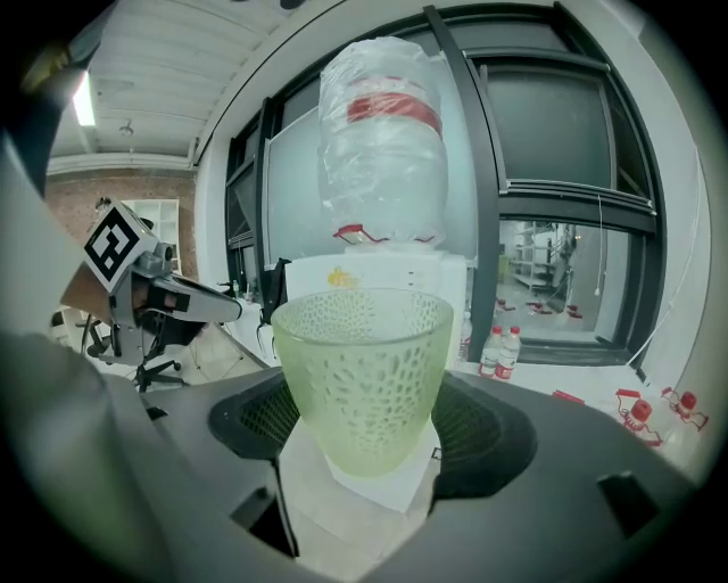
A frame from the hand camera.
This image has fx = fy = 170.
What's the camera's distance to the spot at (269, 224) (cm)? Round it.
The spot at (269, 224) sits about 144 cm away.
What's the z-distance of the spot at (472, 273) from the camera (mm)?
I'd estimate 695 mm.
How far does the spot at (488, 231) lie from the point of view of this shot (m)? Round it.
0.58 m from the camera.
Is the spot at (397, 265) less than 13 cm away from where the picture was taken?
no
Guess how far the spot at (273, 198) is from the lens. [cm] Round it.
That's 135 cm.
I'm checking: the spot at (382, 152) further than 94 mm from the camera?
yes
